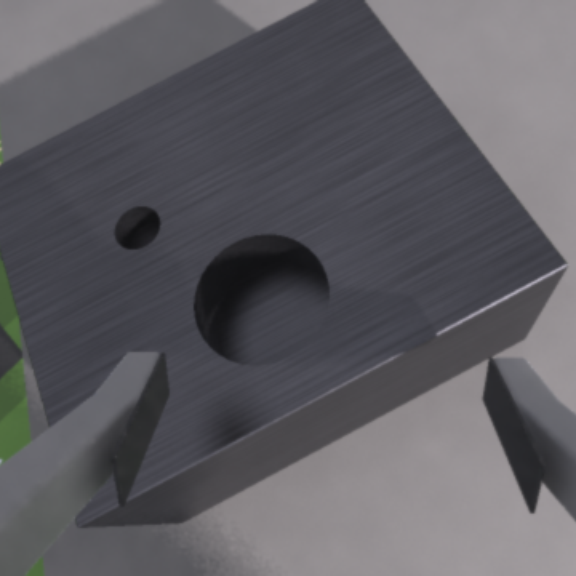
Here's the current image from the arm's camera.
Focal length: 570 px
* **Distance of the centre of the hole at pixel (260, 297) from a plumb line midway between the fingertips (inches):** 1.5
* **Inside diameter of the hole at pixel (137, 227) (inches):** 0.6
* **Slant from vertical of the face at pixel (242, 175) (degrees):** 90
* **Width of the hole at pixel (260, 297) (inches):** 1.6
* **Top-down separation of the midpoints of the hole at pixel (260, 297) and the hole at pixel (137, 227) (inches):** 1.9
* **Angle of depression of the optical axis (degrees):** 65
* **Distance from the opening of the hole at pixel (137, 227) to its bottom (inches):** 0.4
